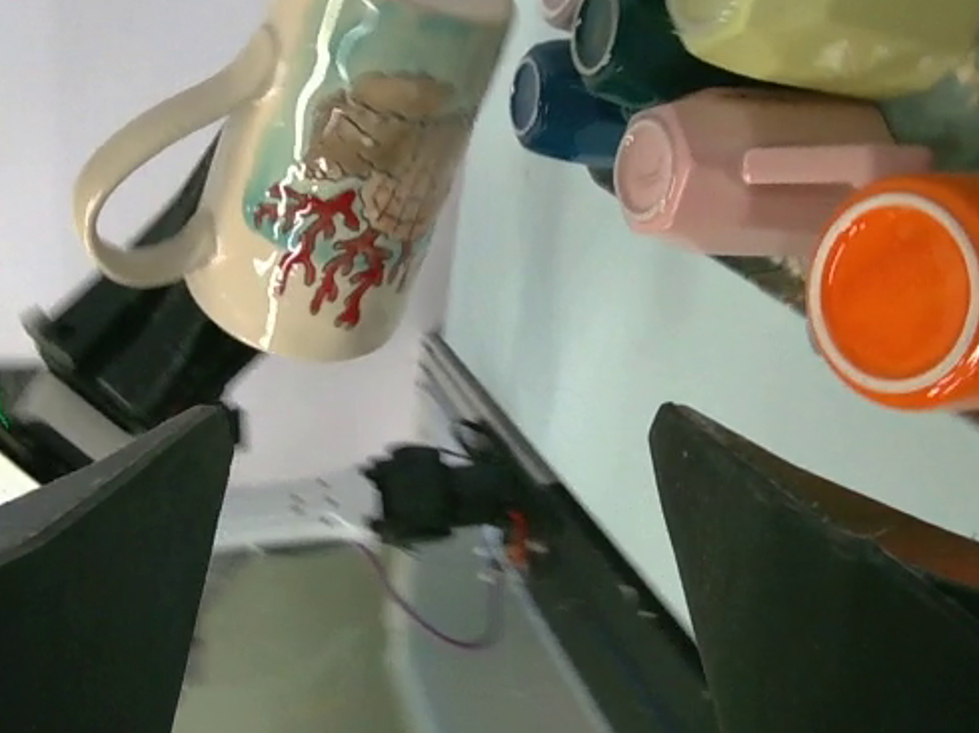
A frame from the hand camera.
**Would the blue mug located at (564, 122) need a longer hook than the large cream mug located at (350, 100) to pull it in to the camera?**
Yes

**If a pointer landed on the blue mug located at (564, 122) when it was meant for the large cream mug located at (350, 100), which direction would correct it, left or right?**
Left

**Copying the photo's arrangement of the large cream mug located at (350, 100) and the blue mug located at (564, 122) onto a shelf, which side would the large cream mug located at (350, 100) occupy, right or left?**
Left

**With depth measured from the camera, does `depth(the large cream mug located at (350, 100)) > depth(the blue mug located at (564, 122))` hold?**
No

